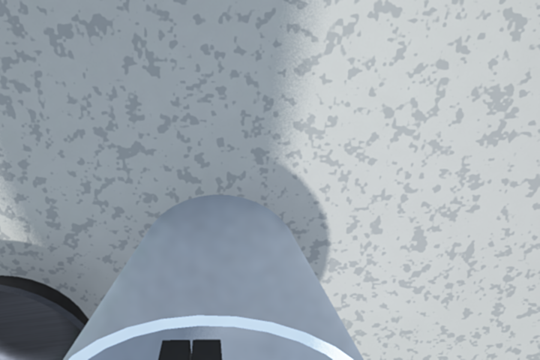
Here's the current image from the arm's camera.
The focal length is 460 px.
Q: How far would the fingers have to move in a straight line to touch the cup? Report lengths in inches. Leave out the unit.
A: 1.6
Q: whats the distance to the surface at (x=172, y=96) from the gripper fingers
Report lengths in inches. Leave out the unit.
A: 3.2
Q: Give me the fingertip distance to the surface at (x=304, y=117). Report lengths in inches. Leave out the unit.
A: 3.3
